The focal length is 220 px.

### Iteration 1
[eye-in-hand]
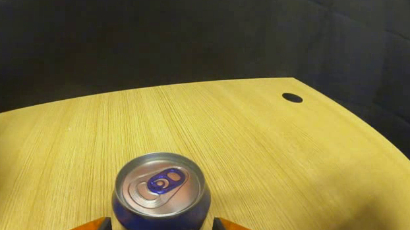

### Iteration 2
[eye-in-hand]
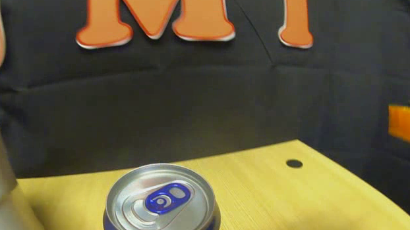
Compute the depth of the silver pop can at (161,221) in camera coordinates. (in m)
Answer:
0.086 metres
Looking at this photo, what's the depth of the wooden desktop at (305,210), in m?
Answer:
0.354 metres
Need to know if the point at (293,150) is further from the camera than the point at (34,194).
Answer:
yes
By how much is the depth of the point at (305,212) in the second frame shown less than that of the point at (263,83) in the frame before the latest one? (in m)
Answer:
0.186 metres
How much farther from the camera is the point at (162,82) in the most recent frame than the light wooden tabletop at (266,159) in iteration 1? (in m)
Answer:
0.206 metres
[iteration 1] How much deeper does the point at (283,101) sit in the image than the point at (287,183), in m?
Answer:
0.207 metres
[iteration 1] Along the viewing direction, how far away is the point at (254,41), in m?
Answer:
0.475 metres
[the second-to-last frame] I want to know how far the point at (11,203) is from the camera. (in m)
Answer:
0.154 metres
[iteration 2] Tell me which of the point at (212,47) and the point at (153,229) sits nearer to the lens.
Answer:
the point at (153,229)
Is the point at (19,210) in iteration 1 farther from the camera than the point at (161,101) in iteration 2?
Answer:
no
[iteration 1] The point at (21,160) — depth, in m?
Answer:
0.223 metres
